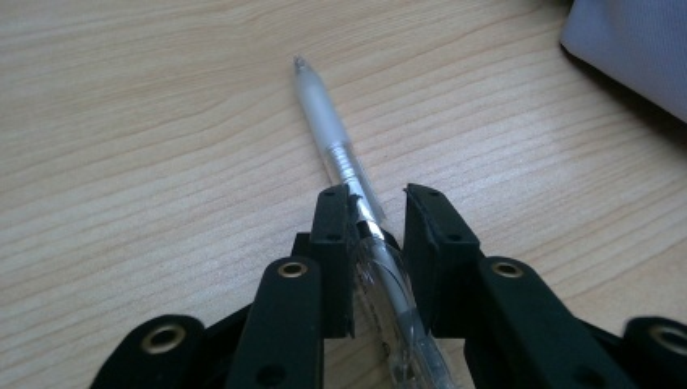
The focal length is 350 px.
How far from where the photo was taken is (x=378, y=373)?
0.093 metres

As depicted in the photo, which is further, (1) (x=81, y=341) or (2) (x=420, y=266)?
(1) (x=81, y=341)

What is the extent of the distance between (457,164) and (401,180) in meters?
0.022

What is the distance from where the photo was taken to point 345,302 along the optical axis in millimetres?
76

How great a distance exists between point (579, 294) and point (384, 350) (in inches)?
2.46

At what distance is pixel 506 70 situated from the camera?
0.493ft

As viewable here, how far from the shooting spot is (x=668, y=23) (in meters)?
0.112

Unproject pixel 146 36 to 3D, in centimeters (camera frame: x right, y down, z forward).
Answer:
(-9.6, -7.7, 17.1)

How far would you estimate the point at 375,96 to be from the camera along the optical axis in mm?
146

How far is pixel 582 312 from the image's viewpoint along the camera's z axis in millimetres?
102

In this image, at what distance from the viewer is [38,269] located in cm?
11.4

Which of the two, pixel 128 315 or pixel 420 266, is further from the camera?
pixel 128 315

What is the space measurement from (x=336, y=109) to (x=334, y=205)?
67 mm

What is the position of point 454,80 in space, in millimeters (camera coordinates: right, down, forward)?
(47, -49, 149)

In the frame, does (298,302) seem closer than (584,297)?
Yes

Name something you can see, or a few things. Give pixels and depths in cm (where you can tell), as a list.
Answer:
- case (639,49): 12.2 cm
- clear pen (344,153)

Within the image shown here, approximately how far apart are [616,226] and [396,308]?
0.085 metres

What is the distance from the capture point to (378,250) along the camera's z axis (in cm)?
8.9
